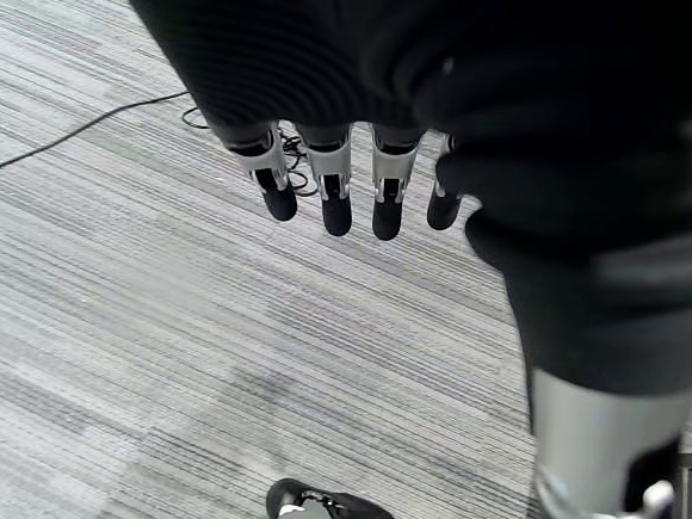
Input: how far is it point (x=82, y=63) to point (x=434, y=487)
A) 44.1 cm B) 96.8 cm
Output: B) 96.8 cm
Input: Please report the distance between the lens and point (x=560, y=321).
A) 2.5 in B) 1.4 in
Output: A) 2.5 in
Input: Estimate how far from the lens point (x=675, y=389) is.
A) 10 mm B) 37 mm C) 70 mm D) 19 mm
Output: C) 70 mm
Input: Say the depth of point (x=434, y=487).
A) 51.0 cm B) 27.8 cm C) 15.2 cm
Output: A) 51.0 cm
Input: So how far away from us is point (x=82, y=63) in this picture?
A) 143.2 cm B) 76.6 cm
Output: B) 76.6 cm
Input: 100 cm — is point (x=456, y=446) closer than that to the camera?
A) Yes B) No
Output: A) Yes
